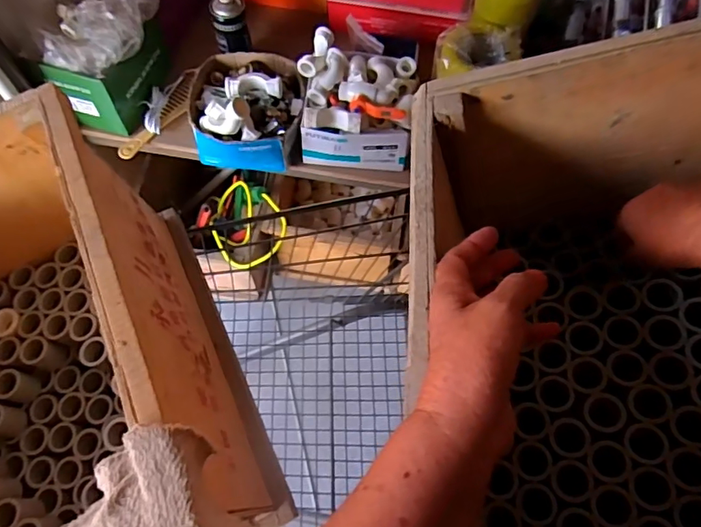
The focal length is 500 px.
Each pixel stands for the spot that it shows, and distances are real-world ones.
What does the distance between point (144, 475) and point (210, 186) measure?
3.832 ft

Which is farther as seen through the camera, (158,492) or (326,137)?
(326,137)

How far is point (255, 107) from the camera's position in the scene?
35.88 inches

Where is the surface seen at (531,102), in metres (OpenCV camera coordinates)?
(0.142, -0.126, 0.396)

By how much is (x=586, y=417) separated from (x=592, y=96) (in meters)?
0.26

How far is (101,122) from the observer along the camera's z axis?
985 millimetres

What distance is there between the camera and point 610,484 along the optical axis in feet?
1.29

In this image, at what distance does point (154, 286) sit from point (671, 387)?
460mm

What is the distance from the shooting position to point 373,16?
3.641 ft

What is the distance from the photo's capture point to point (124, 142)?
988mm

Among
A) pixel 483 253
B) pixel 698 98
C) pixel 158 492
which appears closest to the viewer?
pixel 158 492

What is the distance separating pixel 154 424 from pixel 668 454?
38.3 cm

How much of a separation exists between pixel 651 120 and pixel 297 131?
62.5 cm

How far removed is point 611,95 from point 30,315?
0.63m

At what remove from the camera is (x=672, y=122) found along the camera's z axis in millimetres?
416

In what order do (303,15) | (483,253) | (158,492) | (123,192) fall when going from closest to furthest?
(158,492)
(483,253)
(123,192)
(303,15)

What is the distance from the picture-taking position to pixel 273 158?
0.91 meters

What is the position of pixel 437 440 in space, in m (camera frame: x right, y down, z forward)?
(0.040, 0.081, 0.232)

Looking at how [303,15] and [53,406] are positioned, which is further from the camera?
[303,15]

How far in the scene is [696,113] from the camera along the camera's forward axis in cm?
40.7

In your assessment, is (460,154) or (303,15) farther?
(303,15)

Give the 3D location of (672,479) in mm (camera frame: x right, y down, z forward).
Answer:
(245, 164, 383)

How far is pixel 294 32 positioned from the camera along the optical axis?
1138mm
